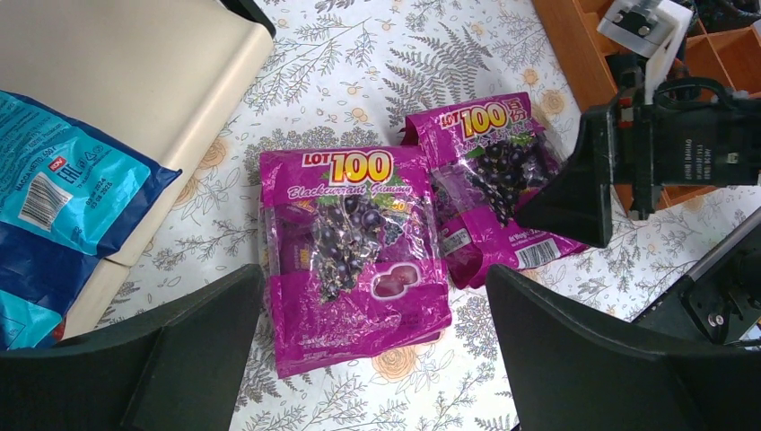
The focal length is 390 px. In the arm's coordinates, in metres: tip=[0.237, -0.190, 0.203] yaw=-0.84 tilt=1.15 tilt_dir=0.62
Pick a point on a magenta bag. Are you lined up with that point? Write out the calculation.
Magenta bag: pixel (357, 271)
Spot straight below the gripper: (333, 292)
Error right in the picture ≈ 0.017 m
Error up in the picture ≈ 0.014 m
Picture right, in the arm's axes = (cos(yaw), sin(yaw)) = (cos(-0.84), sin(-0.84)) = (0.667, -0.745)
Picture up, in the arm's axes = (-sin(yaw), cos(yaw)) = (0.745, 0.667)
Move = error right × picture right + error up × picture up = 0.017 × (0.667, -0.745) + 0.014 × (0.745, 0.667) = (0.022, -0.003) m
New position = tip + move = (0.237, -0.190) + (0.022, -0.003) = (0.259, -0.193) m
Length of the move = √(0.022² + (-0.003)²) = 0.022 m
Lined up (within 0.02 m)? 0.022 ≥ 0.02, so no
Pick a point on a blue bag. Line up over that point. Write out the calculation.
Blue bag: pixel (83, 186)
Spot straight below the gripper: (333, 292)
Error right in the picture ≈ -0.163 m
Error up in the picture ≈ 0.062 m
Picture right, in the arm's axes = (cos(yaw), sin(yaw)) = (cos(-0.84), sin(-0.84)) = (0.667, -0.745)
Picture up, in the arm's axes = (-sin(yaw), cos(yaw)) = (0.745, 0.667)
Move = error right × picture right + error up × picture up = -0.163 × (0.667, -0.745) + 0.062 × (0.745, 0.667) = (-0.063, 0.163) m
New position = tip + move = (0.237, -0.190) + (-0.063, 0.163) = (0.174, -0.027) m
Length of the move = √((-0.063)² + 0.163²) = 0.175 m
Lined up already (within 0.02 m)? 0.175 ≥ 0.02, so no
